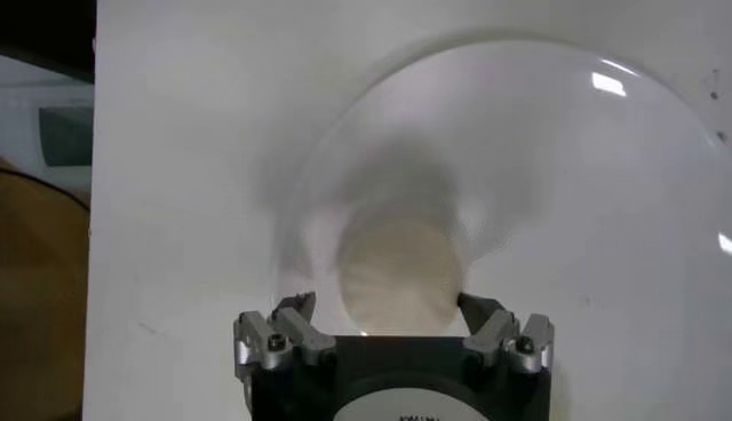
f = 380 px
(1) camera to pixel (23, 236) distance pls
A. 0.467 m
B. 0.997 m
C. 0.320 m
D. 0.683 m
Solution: B. 0.997 m
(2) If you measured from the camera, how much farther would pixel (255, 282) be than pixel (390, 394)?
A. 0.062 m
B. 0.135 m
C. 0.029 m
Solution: B. 0.135 m
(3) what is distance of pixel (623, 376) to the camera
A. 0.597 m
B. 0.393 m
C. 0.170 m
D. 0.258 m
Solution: D. 0.258 m
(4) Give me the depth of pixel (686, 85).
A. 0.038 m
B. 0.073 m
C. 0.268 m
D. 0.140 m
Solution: C. 0.268 m
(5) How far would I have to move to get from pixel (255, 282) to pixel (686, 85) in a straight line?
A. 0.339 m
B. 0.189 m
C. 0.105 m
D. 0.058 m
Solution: A. 0.339 m
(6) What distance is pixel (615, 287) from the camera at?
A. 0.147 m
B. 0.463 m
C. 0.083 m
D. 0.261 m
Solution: D. 0.261 m
